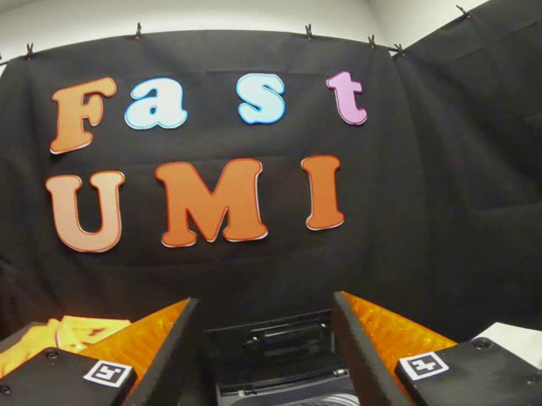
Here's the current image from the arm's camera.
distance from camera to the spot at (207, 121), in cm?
about 97.1 centimetres
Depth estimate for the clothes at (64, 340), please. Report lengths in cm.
about 37.2 centimetres
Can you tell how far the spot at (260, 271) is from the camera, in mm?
about 978 millimetres
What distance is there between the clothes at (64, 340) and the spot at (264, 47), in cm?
about 140.2 centimetres
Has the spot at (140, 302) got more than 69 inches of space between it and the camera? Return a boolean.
false
